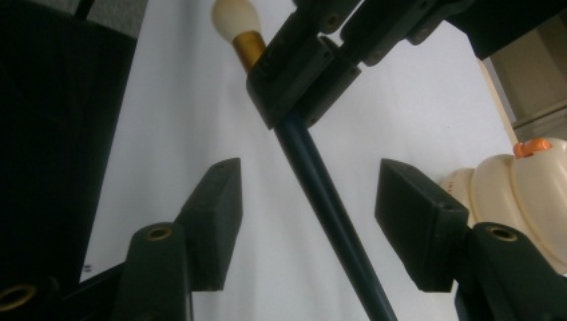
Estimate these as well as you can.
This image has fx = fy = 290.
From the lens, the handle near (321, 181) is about 11.0 cm away.
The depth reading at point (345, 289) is 18.7 cm.
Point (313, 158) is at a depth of 11.3 cm.
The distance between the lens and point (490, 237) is 6.2 cm.
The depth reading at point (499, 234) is 6.4 cm.
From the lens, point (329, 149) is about 22.8 cm away.
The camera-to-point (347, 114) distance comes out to 25.6 cm.
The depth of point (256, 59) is 12.1 cm.
